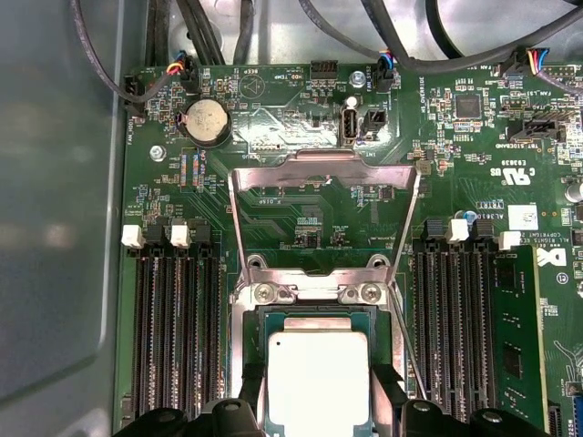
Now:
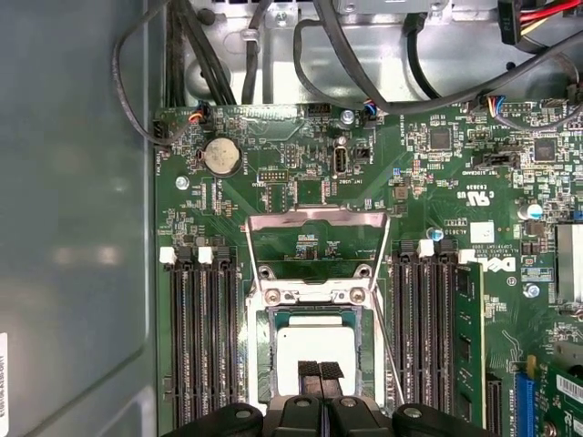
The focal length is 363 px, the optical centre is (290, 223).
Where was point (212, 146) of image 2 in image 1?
[195, 108]
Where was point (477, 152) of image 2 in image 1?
[513, 122]
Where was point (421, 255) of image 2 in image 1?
[452, 239]
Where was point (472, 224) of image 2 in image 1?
[510, 207]
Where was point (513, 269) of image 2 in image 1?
[563, 262]
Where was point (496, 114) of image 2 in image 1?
[538, 70]
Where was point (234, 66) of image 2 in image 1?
[226, 30]
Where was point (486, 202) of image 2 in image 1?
[526, 181]
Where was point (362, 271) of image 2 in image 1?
[376, 264]
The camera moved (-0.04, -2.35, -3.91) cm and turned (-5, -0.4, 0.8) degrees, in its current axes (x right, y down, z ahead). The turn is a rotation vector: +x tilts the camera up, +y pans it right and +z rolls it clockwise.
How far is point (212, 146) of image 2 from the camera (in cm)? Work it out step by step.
Match in image 1: (195, 108)
Lens distortion: small
Corrected for the turn = (195, 108) rotated by (5, 0.4, -0.8) degrees = (193, 74)
Disparity in y = 74 − 146 = -72 px
Pixels from centre = 74 − 223 = -149 px
Depth = (focal length × move down − pixels from centre × move ahead) / disparity = (363 × (-2.35) − (-149) × (-3.91)) / (-72) = (-853.05 − 582.59) / (-72) = -1435.64 / (-72) = 19.9 cm
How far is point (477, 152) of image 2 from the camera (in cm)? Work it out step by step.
Match in image 1: (513, 122)
Lens distortion: small
Corrected for the turn = (513, 122) rotated by (5, 0.4, -0.8) degrees = (521, 83)
Disparity in y = 83 − 152 = -69 px
Pixels from centre = 83 − 223 = -140 px
Depth = (focal length × move down − pixels from centre × move ahead) / disparity = (363 × (-2.35) − (-140) × (-3.91)) / (-69) = (-853.05 − 547.4) / (-69) = -1400.45 / (-69) = 20.3 cm
